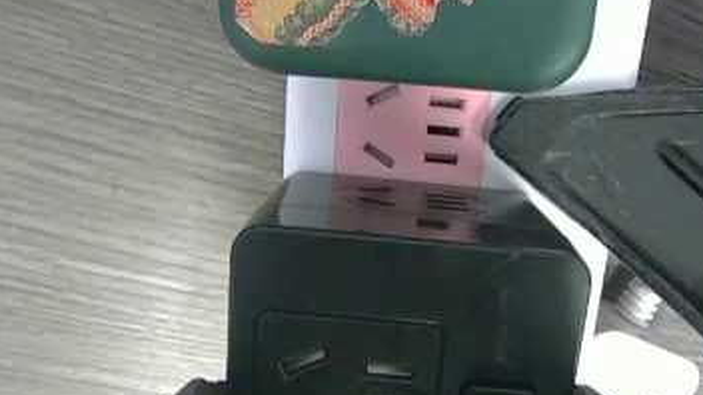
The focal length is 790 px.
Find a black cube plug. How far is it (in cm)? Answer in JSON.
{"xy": [408, 314], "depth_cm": 12.4}
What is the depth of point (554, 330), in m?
0.125
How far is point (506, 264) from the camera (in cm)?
12.3
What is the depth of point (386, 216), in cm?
13.8
